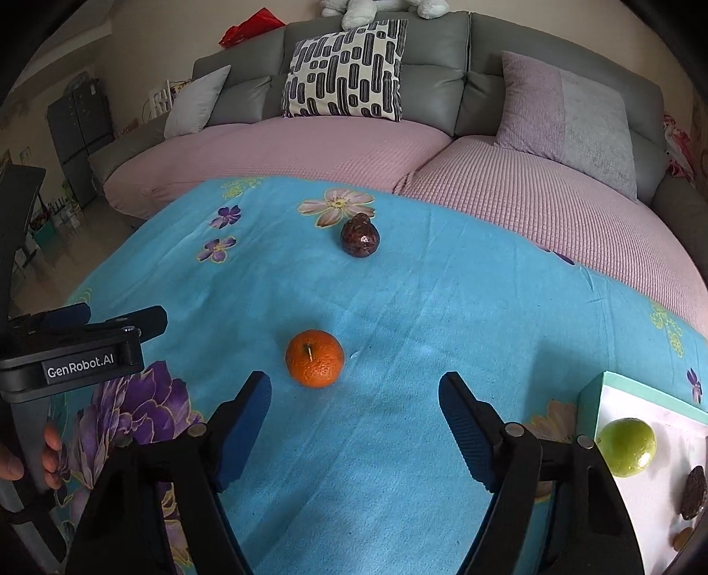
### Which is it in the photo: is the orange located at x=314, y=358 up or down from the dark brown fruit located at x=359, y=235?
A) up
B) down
B) down

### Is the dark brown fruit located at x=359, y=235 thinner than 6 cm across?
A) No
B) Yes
B) Yes

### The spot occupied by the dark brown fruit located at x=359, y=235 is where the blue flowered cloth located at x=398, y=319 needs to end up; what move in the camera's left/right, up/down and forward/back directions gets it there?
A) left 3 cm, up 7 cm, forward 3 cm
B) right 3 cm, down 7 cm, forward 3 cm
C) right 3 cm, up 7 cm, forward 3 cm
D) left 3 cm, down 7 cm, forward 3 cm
A) left 3 cm, up 7 cm, forward 3 cm

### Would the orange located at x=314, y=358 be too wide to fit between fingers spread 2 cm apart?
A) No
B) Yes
B) Yes

